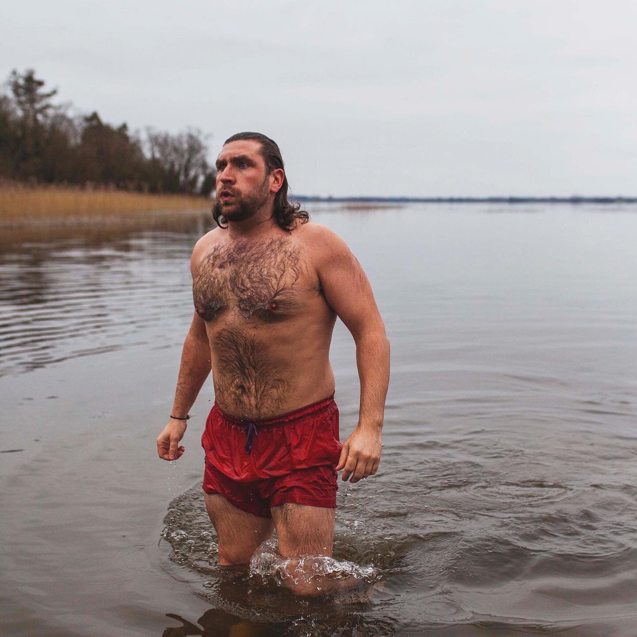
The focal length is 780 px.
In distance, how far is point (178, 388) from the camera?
420 centimetres

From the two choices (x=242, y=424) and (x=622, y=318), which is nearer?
(x=242, y=424)

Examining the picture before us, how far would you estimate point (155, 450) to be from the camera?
5977 mm

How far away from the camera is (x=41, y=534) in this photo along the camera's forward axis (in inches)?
177

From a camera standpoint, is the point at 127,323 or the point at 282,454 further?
the point at 127,323

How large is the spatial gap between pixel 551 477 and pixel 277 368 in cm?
274

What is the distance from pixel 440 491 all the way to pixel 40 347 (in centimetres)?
560

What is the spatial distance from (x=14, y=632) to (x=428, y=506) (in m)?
2.62

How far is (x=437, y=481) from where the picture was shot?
5512 millimetres

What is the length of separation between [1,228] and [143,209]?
1390 centimetres

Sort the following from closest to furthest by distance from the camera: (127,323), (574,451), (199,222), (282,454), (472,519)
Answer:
(282,454), (472,519), (574,451), (127,323), (199,222)

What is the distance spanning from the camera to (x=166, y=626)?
3520mm

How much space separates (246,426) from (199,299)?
65cm

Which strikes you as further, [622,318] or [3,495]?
[622,318]

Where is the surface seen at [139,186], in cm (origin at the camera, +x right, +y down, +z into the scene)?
(-1353, -992, 5897)

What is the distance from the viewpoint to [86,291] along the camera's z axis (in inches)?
536

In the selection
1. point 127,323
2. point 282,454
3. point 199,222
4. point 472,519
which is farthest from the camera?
point 199,222

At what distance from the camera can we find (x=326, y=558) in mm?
3580

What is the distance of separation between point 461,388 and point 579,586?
13.4 feet

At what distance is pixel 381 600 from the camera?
3756 millimetres

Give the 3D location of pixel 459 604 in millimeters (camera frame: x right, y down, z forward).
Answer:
(679, 1371, 3756)

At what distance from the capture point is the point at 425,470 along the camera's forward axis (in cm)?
572

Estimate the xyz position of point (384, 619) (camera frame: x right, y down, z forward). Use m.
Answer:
(0.30, 1.37, 3.55)
